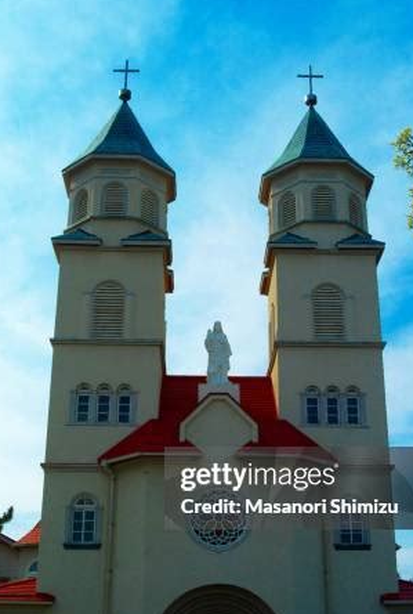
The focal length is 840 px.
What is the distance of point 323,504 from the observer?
2568cm

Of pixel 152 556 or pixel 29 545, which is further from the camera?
pixel 29 545

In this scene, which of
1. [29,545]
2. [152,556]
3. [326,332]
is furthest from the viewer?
[29,545]

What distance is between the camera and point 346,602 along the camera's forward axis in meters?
24.8

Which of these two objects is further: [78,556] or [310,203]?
[310,203]

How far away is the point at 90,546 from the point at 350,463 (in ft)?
28.0

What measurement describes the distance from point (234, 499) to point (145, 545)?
2927mm

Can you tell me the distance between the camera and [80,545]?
25.6 metres

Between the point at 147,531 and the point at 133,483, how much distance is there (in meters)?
1.76

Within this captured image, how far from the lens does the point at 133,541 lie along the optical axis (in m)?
24.8

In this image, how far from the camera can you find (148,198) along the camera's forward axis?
31.6 metres

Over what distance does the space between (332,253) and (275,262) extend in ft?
6.69

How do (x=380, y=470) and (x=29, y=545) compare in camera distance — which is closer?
(x=380, y=470)

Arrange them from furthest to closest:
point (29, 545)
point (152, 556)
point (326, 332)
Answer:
1. point (29, 545)
2. point (326, 332)
3. point (152, 556)

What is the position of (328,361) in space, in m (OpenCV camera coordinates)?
(4.12, 1.85, 28.48)

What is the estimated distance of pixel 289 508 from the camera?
2506cm

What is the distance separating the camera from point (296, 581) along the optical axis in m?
24.1

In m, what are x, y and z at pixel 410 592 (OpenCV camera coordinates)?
(6.29, 8.77, 25.45)

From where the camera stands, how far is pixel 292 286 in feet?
97.3

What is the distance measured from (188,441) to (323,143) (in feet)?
44.6

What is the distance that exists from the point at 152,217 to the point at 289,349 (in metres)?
7.34

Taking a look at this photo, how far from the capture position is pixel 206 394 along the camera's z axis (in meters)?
27.3

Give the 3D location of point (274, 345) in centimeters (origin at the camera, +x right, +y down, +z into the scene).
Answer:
(236, 132, 2931)
